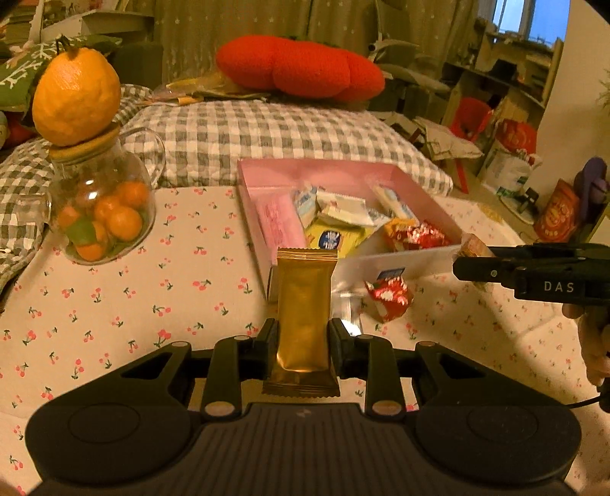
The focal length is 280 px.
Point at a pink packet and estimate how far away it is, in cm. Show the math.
Location: (278, 218)
Edges: (262, 232), (300, 219)
Span in the image = √((300 − 262)² + (232 − 219)²) = 40 px
True span ≈ 3.8 cm
Distance from the camera = focal length × true span ÷ span in the image = 280 × 3.8 ÷ 40 = 26.6 cm
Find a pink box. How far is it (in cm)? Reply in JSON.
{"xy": [261, 176], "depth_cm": 37.4}
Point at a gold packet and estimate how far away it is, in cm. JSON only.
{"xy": [301, 369], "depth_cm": 13.4}
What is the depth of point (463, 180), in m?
1.283
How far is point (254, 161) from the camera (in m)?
0.356
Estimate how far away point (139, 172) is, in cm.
28.0
